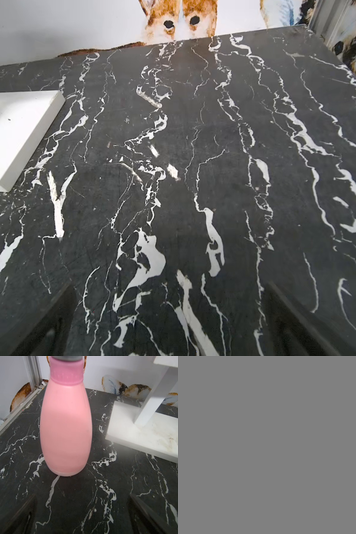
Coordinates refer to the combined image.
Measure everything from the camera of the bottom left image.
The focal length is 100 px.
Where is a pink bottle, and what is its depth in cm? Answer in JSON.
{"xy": [65, 425], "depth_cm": 9.6}
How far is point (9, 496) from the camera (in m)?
0.147
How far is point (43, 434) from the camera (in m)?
0.113
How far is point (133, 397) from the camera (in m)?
0.384
